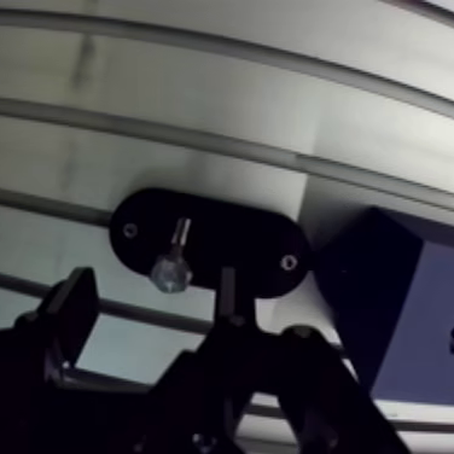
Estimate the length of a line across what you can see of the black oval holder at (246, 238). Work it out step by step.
Physical size ≈ 10.5 cm
Edge pixels: (110, 223), (310, 264)
Size in pixels = √((310 − 110)² + (264 − 223)²) = 204 px
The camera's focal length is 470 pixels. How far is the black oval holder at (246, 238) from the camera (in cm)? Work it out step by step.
Distance from the camera = focal length × physical size / size in pixels = 470 × 10.5 / 204 = 24.2 cm
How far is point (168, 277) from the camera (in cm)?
19.1
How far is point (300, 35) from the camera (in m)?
0.216
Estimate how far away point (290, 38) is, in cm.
21.6
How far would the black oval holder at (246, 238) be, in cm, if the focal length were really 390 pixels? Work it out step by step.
Distance from the camera = focal length × physical size / size in pixels = 390 × 10.5 / 204 = 20.1 cm
